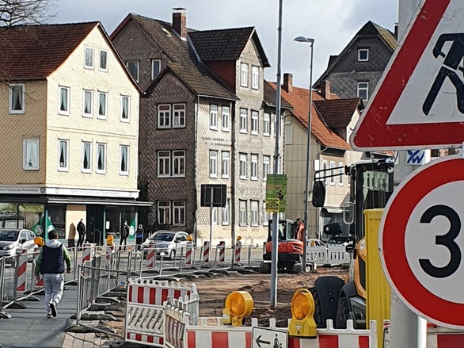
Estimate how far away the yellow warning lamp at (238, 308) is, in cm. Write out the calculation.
Endpoints: (238, 290), (238, 326)
Physical size ≈ 29.8 cm
Apparent size = 326 - 290 = 36 px
Focal length ≈ 1130 px
Depth = focal length · physical size / apparent size = 1130 · 29.8 / 36 = 935.4 cm
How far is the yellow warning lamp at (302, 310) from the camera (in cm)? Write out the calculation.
Endpoints: (302, 289), (302, 337)
Physical size ≈ 38.4 cm
Apparent size = 337 - 289 = 48 px
Depth = focal length · physical size / apparent size = 1130 · 38.4 / 48 = 904.0 cm
